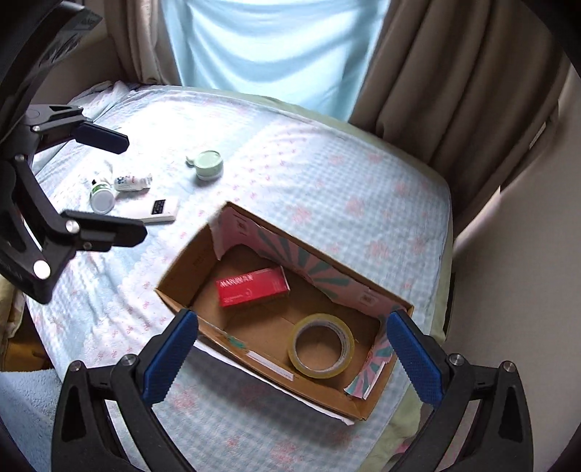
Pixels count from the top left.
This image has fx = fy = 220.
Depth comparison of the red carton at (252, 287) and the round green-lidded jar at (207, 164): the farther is the round green-lidded jar.
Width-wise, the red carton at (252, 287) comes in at 4.4 centimeters.
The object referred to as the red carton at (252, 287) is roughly 10.4 centimeters long.
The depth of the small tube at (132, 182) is 41.8 centimeters.
